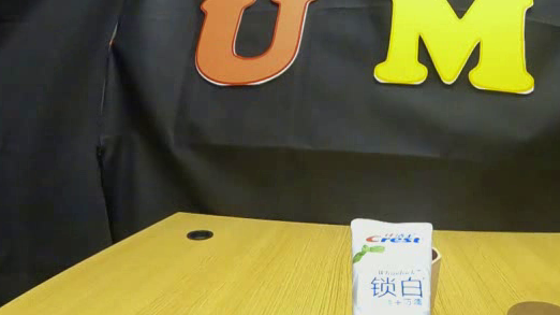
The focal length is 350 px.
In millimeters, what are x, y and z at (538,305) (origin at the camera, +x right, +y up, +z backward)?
(313, -210, -300)

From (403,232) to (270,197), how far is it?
1.994ft

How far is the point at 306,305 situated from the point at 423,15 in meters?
0.648

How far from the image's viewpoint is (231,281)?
447 millimetres

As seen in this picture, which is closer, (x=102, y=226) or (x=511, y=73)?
(x=511, y=73)

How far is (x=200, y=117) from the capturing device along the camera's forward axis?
2.499 ft

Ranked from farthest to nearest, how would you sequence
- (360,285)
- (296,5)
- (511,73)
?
(296,5) → (511,73) → (360,285)

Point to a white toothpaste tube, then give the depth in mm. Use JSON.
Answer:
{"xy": [391, 314], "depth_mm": 113}

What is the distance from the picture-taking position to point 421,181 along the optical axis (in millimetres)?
639

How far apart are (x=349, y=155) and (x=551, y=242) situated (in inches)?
18.51

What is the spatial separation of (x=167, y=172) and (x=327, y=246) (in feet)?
1.445

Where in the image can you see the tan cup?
(436, 267)

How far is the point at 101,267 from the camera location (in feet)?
1.569

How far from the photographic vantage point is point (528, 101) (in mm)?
551

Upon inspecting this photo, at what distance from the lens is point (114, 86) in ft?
2.506

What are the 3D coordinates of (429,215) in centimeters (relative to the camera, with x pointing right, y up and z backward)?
(30.2, -13.2, -63.9)

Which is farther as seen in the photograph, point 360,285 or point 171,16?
point 171,16

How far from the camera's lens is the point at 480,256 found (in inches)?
18.94

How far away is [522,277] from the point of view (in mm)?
381
